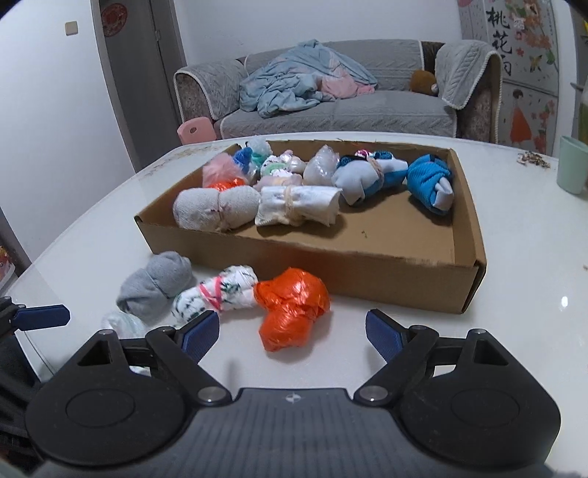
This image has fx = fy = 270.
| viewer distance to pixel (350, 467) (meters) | 0.036 |
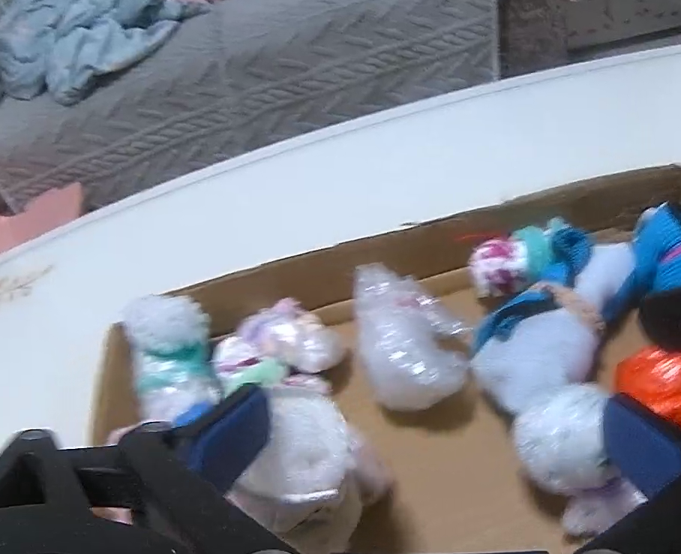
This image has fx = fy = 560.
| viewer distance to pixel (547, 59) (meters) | 1.179 |
